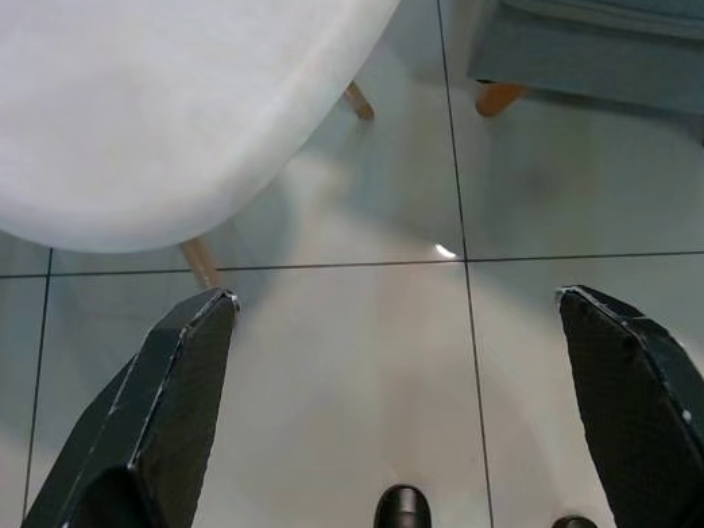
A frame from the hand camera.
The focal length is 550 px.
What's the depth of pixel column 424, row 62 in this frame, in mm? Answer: About 941 mm from the camera.
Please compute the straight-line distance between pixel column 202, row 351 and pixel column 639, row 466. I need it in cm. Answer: Around 6.9 cm.
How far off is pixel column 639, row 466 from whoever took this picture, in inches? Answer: Its depth is about 3.1 in.
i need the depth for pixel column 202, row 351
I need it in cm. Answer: Pixel column 202, row 351 sits about 9.2 cm away.
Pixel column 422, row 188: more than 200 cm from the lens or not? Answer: no
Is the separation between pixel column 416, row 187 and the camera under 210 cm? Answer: yes
